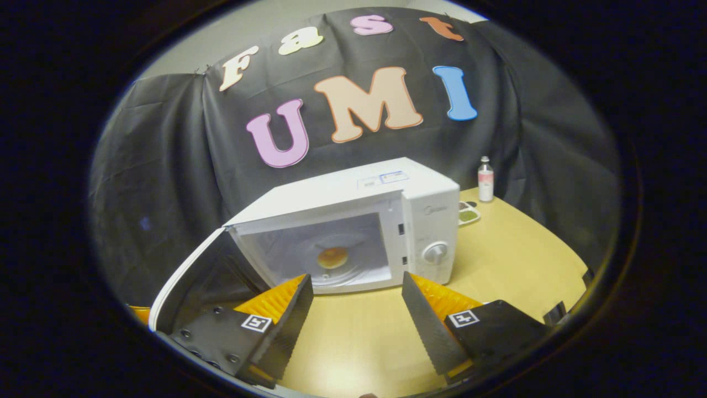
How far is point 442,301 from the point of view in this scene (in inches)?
3.41

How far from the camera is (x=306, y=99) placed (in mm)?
566

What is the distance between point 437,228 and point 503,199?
0.813 meters

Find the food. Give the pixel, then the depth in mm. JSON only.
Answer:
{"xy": [333, 258], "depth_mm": 432}

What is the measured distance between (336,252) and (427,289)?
0.371 m

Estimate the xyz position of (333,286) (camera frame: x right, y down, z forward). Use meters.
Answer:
(-0.046, 0.209, 0.352)

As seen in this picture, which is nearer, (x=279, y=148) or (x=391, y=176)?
(x=391, y=176)

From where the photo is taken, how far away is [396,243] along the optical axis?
295mm

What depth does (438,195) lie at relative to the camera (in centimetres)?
22.3

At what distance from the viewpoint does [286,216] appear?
273 millimetres

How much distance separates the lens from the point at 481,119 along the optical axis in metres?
0.536

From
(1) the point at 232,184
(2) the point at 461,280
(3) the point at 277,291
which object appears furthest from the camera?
(1) the point at 232,184

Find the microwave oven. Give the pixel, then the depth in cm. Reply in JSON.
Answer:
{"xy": [381, 221], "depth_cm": 28.0}

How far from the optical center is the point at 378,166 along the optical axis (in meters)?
0.433

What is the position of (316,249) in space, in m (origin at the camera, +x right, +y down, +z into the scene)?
(-0.107, 0.150, 0.484)

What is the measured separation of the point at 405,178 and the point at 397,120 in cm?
43.2

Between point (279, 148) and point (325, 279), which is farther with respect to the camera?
point (279, 148)

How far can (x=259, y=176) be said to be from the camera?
71.1 cm

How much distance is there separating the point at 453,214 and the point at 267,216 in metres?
0.302
